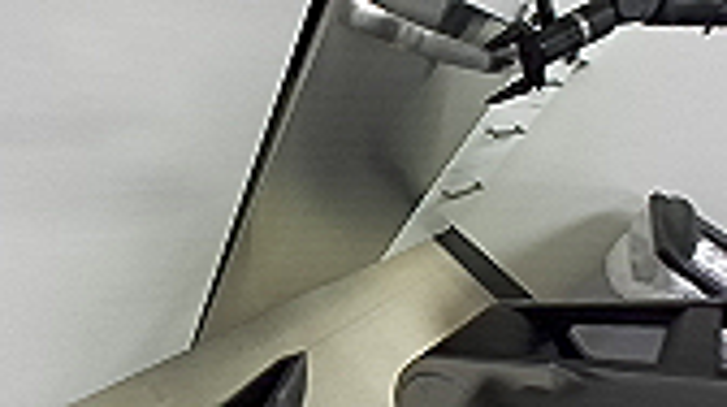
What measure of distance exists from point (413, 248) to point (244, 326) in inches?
30.44

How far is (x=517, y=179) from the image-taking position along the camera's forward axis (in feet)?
4.584

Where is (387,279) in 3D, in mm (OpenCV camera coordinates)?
(85, 263, 1349)

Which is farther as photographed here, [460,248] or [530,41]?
[460,248]

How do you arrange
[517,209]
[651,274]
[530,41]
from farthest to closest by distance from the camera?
[517,209] > [651,274] > [530,41]

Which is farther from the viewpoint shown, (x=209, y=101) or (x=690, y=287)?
(x=690, y=287)

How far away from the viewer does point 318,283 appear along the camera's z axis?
103.3cm

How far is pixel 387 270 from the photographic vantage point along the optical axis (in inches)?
54.55

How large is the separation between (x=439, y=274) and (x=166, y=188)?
119.9 cm

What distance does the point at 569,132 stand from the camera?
4.122 ft

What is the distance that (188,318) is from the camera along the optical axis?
0.721 metres

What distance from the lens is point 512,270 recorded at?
149.2 cm

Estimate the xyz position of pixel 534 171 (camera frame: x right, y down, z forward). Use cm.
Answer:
(59.0, -10.7, 135.3)

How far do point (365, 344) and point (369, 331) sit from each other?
0.048m

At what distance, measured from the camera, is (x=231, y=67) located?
409 millimetres

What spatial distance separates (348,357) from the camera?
3.425 feet

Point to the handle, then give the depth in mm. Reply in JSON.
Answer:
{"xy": [417, 36], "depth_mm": 496}

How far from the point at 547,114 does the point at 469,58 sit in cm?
83.4
